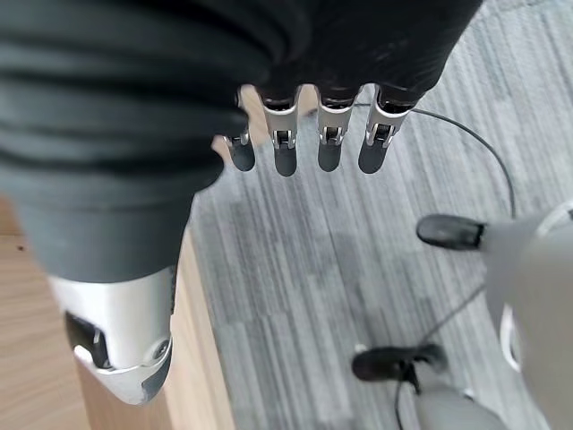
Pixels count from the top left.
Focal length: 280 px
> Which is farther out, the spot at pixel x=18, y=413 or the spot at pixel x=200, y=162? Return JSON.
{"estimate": "spot at pixel x=18, y=413"}
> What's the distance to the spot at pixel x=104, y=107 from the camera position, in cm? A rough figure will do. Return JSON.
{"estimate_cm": 4}
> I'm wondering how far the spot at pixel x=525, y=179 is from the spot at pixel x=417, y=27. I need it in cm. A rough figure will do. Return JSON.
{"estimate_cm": 65}
